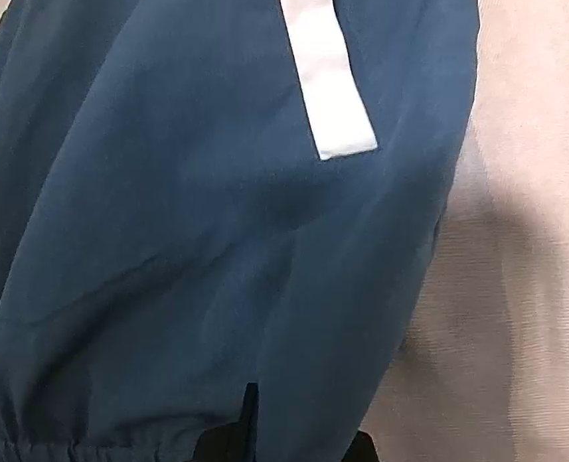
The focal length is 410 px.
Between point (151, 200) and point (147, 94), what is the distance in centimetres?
3.1

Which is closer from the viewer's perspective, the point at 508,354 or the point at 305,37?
the point at 305,37

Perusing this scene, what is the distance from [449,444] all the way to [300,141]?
120mm

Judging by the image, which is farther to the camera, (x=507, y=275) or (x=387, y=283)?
(x=507, y=275)

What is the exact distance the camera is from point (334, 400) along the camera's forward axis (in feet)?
0.28

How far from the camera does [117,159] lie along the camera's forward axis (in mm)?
114

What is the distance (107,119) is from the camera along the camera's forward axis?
4.38 inches

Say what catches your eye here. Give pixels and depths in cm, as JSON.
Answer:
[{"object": "jacket", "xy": [145, 162], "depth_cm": 11.5}]

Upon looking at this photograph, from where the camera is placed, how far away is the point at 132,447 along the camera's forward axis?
12.7 cm

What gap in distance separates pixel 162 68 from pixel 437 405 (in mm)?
145

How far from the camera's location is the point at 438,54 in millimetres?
97

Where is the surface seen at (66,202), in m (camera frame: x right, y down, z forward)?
(-0.067, -0.011, 0.115)

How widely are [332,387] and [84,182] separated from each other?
0.09 m

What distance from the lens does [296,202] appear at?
10.4 centimetres

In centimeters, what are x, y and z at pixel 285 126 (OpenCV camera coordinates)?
(0.0, -2.7, 10.5)

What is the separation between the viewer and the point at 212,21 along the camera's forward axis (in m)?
0.11

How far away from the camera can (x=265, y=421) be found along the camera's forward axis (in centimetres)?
8.8

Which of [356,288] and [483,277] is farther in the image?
[483,277]
